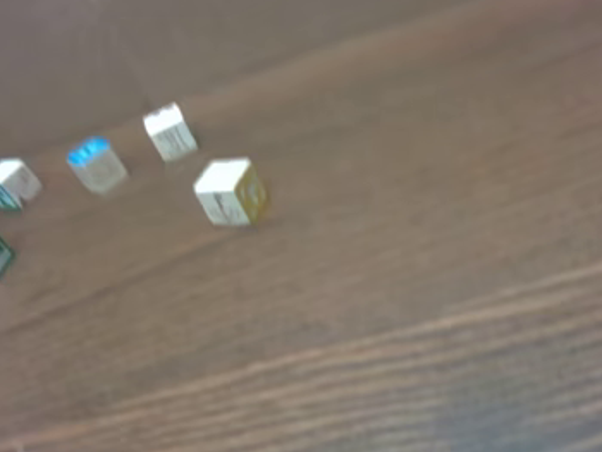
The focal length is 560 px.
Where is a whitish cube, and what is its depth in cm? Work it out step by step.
Pixel: (231, 193)
Edge pixels: (213, 160), (248, 224)
Apparent size = √((248 - 213)² + (224 - 160)²) = 73 px
Real size ≈ 4.7 cm
Depth = focal length · real size / apparent size = 560 · 4.7 / 73 = 36.1 cm
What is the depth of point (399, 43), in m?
0.484
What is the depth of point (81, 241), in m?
0.409
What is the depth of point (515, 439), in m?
0.206
